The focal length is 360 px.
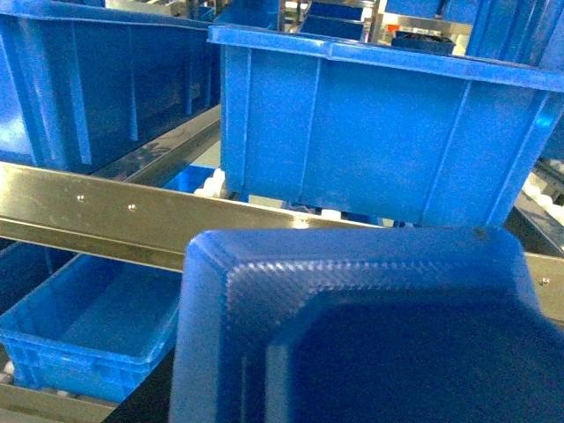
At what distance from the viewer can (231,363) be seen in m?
0.062

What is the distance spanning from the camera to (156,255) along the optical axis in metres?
0.381

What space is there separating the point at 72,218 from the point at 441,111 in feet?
1.283

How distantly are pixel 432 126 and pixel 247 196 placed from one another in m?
0.208

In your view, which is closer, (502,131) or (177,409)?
(177,409)

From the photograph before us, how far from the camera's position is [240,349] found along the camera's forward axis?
0.063m

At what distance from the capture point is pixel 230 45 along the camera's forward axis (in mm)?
329

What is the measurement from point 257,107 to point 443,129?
18.1 cm

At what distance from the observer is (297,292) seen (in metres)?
0.065

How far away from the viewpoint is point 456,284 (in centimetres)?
6.5

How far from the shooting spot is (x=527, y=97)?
0.314 m

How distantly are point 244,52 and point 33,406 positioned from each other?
2.612ft

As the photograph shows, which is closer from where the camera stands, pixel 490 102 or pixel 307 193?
pixel 490 102

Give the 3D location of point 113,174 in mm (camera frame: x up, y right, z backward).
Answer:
(52, -195, -391)

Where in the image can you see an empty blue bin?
(88, 327)

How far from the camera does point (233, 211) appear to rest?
0.333m

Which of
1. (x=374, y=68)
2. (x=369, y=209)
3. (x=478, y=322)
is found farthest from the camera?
(x=369, y=209)

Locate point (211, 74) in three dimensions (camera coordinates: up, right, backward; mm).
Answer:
(260, -141, -631)
